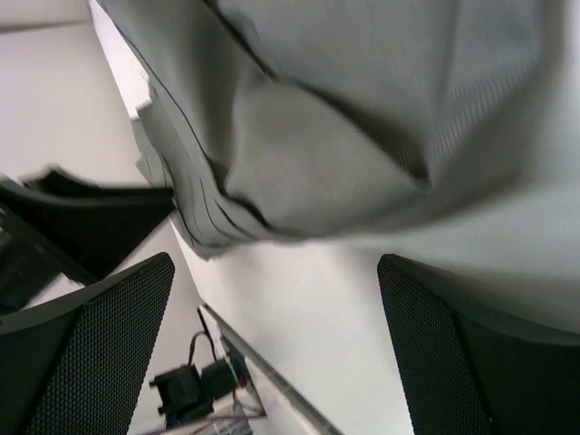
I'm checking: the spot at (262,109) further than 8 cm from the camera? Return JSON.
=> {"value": true}
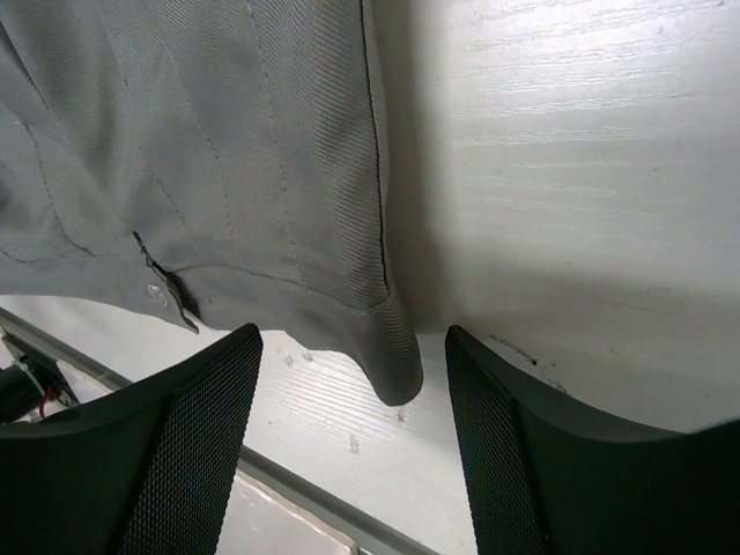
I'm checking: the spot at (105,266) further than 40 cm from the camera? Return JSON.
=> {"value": false}
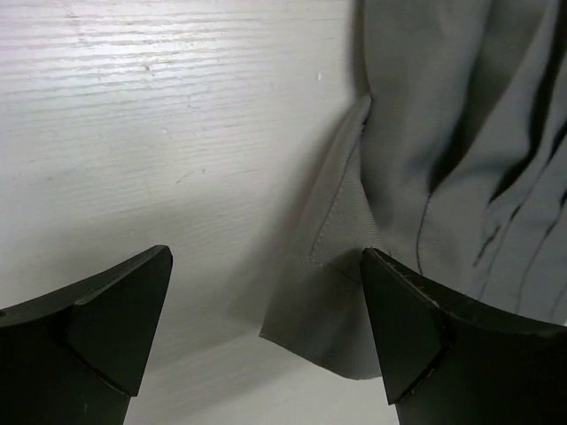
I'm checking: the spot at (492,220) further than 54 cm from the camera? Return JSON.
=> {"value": false}
